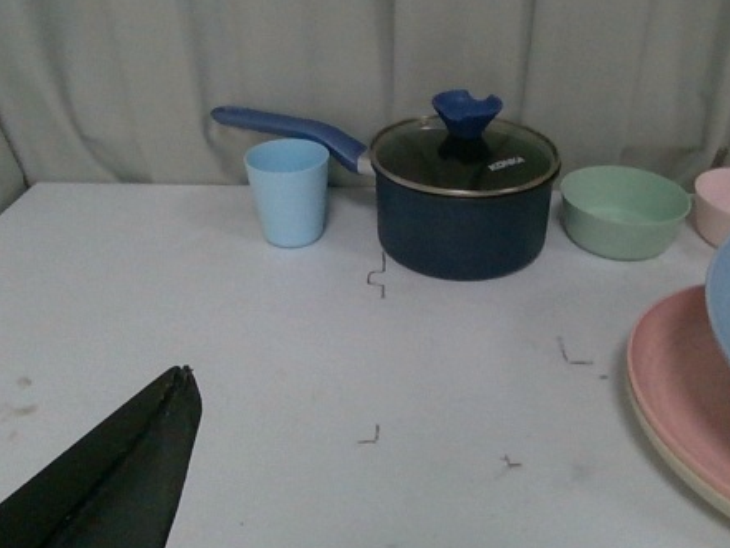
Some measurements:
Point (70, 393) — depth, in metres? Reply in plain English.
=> The camera depth at point (70, 393) is 0.479 meters.
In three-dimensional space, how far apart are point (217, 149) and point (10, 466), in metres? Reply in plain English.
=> Going straight from point (217, 149) to point (10, 466) covers 0.365 meters.
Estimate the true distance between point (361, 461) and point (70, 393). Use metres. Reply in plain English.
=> The 3D distance between point (361, 461) and point (70, 393) comes to 0.216 meters.
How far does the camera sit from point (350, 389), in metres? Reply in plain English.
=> The estimated depth of point (350, 389) from the camera is 0.470 meters.
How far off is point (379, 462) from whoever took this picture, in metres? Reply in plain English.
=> Along the camera's viewing axis, point (379, 462) is 0.418 meters out.
